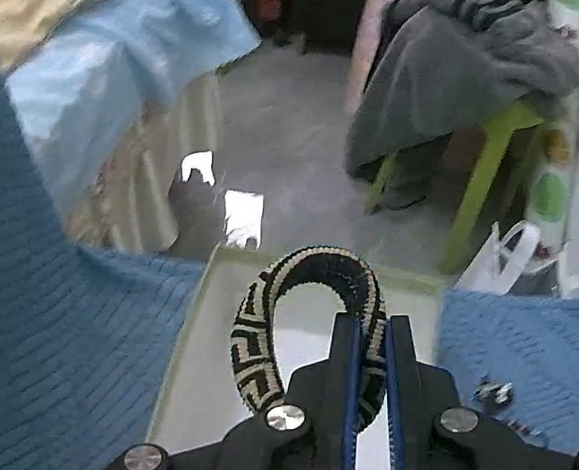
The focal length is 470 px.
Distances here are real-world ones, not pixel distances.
Point (468, 370) and point (72, 328) sit about 39.1 cm from each other.
The estimated depth of point (340, 104) from the camera is 145.1 cm.
From the viewpoint of this photo, point (109, 420) is 37.4 cm away.
The distance of point (7, 456) from point (340, 104) is about 135.6 cm.
The depth at point (468, 370) is 42.0 cm.
In the comparison between point (60, 468) and point (72, 328), the closer to the camera is point (60, 468).
The depth at point (141, 335) is 43.2 cm.
The distance from the camera to point (7, 456) is 29.7 cm.
